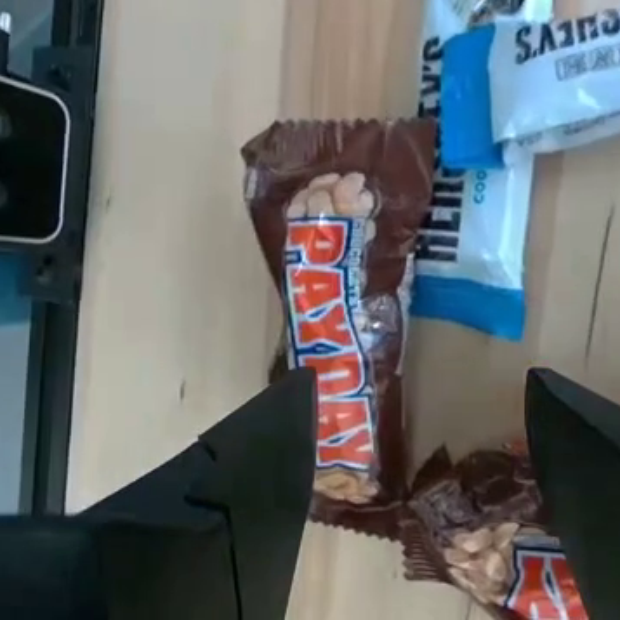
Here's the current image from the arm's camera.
depth of the brown bar at <334, 341>
Answer in m. -> I'd estimate 0.121 m.
Tell me the sideways offset of the brown bar at <334, 341> relative to the end effector. Answer in m. -> That's 0.021 m left.
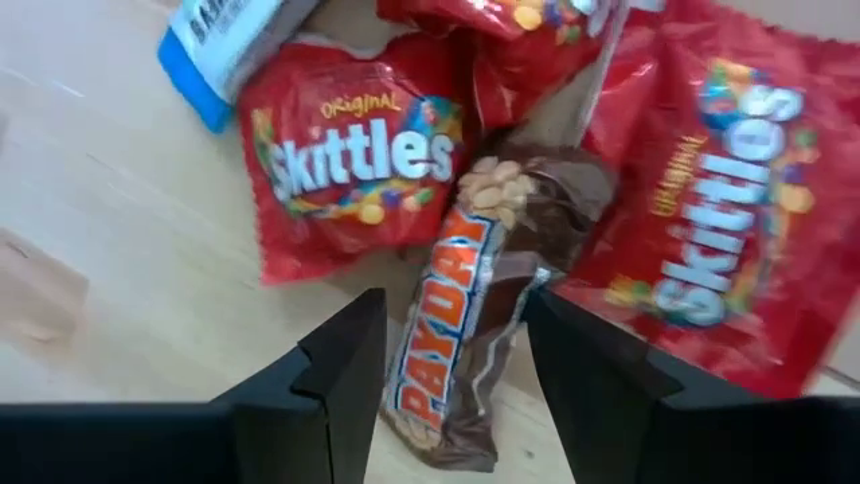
depth of the brown bar at <464, 315>
Answer in m. -> I'd estimate 0.104 m.
Tell me the sideways offset of the brown bar at <464, 315> relative to the end effector. Answer in m. -> That's 0.002 m left.
